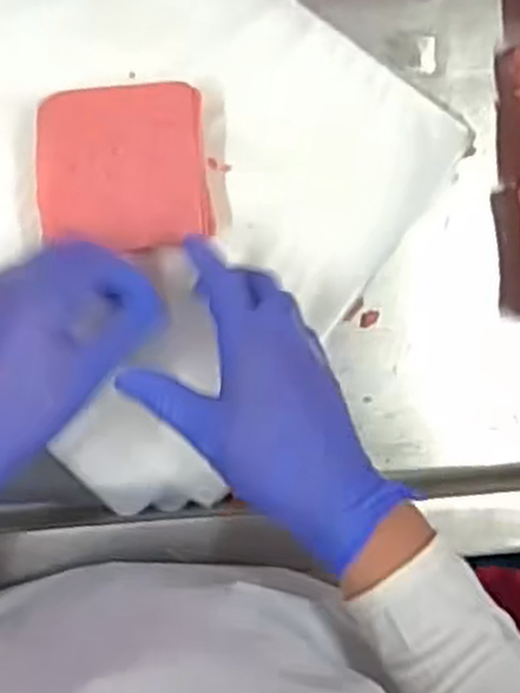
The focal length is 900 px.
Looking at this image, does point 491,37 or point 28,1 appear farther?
point 491,37

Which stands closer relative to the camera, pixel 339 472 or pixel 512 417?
pixel 339 472

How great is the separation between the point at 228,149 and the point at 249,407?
0.615 feet

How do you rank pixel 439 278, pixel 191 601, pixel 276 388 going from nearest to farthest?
pixel 191 601 → pixel 276 388 → pixel 439 278

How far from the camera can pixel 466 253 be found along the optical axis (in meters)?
0.574

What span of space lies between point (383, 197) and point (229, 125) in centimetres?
10.3

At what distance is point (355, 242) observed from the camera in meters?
0.548

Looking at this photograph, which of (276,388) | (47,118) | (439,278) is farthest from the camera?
(439,278)

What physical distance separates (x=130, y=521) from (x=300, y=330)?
5.96 inches

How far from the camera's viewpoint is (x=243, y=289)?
455 mm

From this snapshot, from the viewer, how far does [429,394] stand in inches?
22.44

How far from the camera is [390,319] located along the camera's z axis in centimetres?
56.7

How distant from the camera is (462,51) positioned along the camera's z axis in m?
0.574

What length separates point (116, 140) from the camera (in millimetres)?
495

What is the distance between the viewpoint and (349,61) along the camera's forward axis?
1.762 ft

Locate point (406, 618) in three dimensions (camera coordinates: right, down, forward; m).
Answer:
(0.062, 0.115, 0.397)

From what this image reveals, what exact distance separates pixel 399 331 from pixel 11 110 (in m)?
0.272

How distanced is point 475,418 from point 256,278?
191mm

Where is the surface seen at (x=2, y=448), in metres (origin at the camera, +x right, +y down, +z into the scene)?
(-0.121, 0.048, 0.426)

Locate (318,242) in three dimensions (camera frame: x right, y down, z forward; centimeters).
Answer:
(3.6, -6.4, 54.4)

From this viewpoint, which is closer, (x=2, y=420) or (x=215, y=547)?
(x=2, y=420)

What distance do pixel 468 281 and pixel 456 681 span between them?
263mm

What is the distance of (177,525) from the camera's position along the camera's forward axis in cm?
51.2
